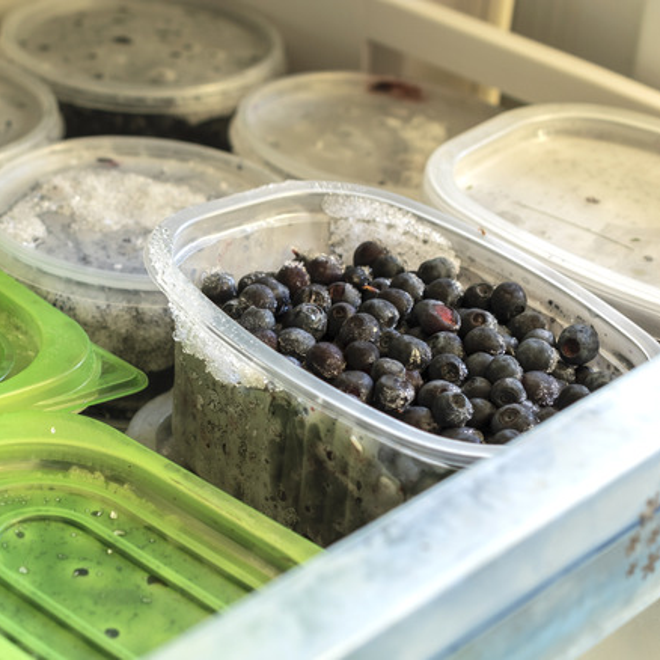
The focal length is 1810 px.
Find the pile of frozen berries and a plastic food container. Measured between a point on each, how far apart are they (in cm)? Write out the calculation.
Pile of frozen berries: pixel (418, 341), depth ~ 52.4 cm
Plastic food container: pixel (296, 407), depth ~ 49.5 cm
Offset in the image plane ~ 4.2 cm
Depth offset = 52.4 - 49.5 = 2.9 cm
Straight-line distance = sqrt(offset in the image plane**2 + depth offset**2) = sqrt(4.2**2 + 2.9**2) = 5.1 cm
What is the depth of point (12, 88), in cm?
73.0
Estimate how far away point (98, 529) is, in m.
0.506
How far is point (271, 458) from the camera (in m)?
0.510
